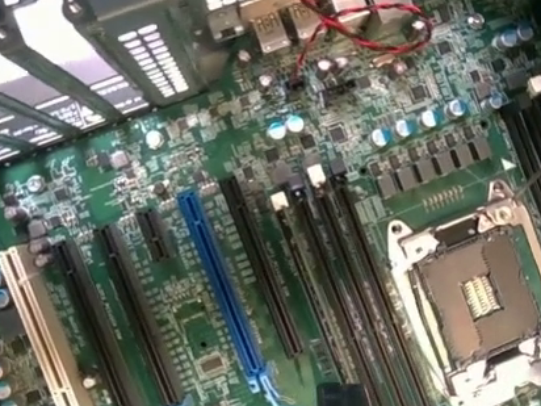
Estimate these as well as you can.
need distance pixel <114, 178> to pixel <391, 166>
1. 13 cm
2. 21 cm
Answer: 1
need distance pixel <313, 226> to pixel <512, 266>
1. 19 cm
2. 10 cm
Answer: 2
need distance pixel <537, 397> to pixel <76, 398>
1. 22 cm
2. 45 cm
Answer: 1
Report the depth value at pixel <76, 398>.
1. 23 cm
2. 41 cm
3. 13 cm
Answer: 1
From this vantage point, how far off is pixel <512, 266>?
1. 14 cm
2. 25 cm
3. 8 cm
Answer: 2
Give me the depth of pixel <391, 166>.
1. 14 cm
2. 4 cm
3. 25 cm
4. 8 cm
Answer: 3
